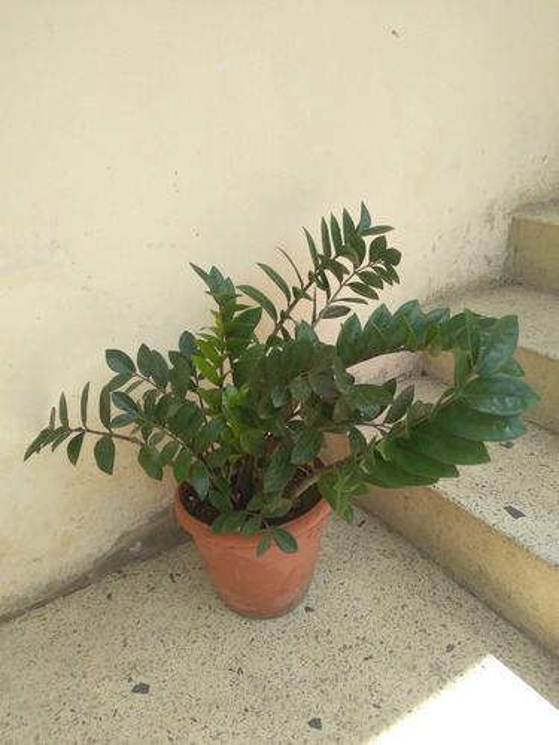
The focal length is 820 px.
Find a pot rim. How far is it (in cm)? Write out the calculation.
Location: (236, 535)
Endpoints: (178, 519), (324, 519)
Size in pixels = 324 − 178 = 146 px
Actual size ≈ 26.3 cm
Distance from the camera = focal length × actual size ÷ size in pixels = 820 × 26.3 ÷ 146 = 147.7 cm
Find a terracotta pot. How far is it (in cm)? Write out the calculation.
Location: (254, 571)
Endpoints: (179, 522), (312, 574)
Size in pixels = √((312 − 179)² + (574 − 522)²) = 143 px
Actual size ≈ 26.5 cm
Distance from the camera = focal length × actual size ÷ size in pixels = 820 × 26.5 ÷ 143 = 152.0 cm
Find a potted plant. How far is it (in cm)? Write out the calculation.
Location: (294, 403)
Endpoints: (26, 456), (518, 331)
Size in pixels = √((518 − 26)² + (456 − 331)²) = 508 px
Actual size ≈ 84.7 cm
Distance from the camera = focal length × actual size ÷ size in pixels = 820 × 84.7 ÷ 508 = 136.7 cm
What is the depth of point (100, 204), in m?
1.426
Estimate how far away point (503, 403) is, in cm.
106.3
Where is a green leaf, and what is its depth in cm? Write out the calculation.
Location: (479, 423)
Endpoints: (437, 417), (525, 431)
Size in pixels = √((525 − 437)² + (431 − 417)²) = 89 px
Actual size ≈ 11.9 cm
Distance from the camera = focal length × actual size ÷ size in pixels = 820 × 11.9 ÷ 89 = 109.6 cm
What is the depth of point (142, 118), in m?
1.415
